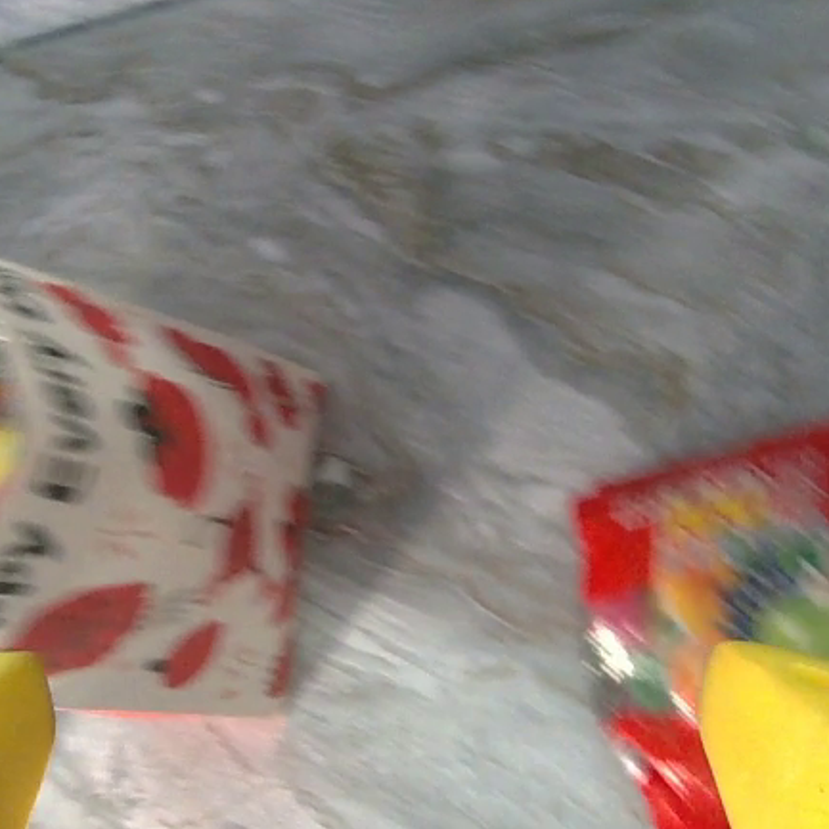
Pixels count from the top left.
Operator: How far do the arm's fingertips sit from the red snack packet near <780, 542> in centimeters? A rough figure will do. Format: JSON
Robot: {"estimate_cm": 24}
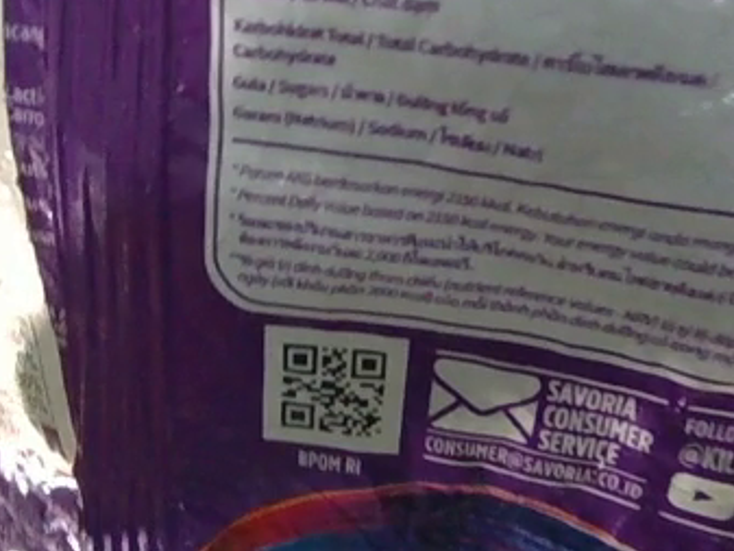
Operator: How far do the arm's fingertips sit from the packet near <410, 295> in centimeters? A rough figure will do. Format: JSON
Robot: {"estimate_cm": 3}
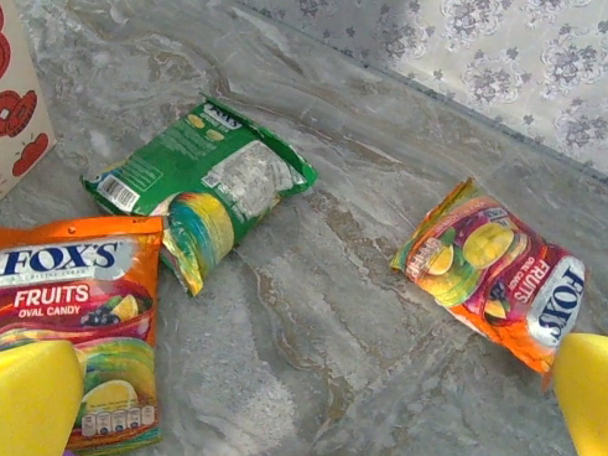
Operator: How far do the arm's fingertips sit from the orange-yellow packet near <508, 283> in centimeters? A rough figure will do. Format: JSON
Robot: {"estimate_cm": 35}
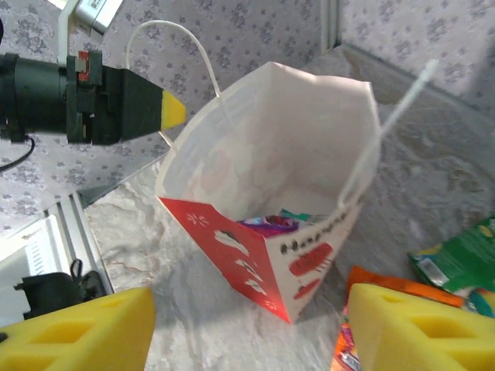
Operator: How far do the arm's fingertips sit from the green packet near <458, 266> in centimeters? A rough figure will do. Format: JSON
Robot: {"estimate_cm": 41}
